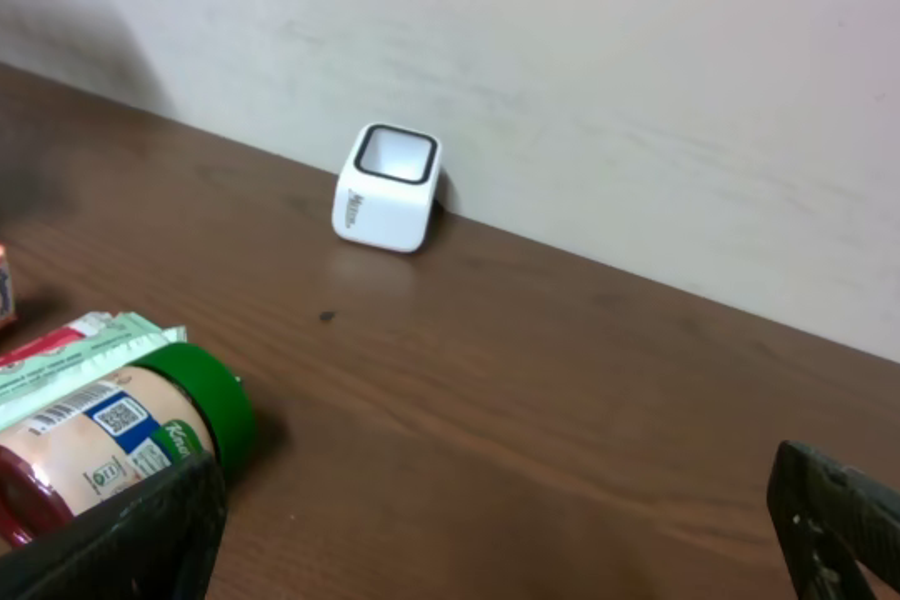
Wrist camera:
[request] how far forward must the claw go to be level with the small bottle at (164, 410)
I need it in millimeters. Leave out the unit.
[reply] 109
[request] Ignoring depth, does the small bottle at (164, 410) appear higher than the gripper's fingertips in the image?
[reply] yes
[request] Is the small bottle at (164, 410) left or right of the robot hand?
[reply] left
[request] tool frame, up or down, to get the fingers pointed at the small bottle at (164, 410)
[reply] down
